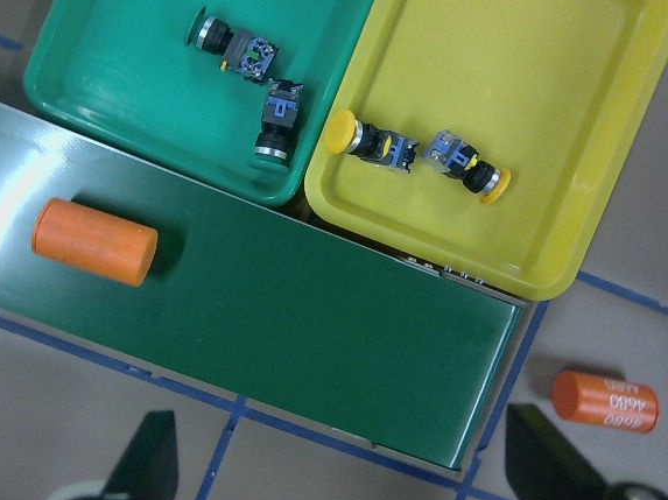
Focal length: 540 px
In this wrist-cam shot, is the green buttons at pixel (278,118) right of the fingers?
nope
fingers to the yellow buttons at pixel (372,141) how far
12.9 inches
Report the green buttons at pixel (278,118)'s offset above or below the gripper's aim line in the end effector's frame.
4.5 inches up
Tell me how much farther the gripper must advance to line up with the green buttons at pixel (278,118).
12.5 inches
